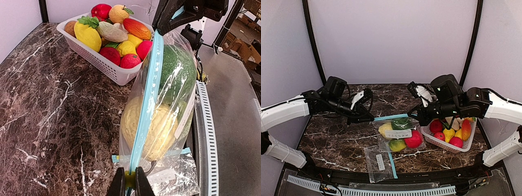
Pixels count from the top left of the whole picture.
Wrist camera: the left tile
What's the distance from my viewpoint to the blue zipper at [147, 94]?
approximately 110 millimeters
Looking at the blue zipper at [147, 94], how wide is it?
approximately 10 millimeters
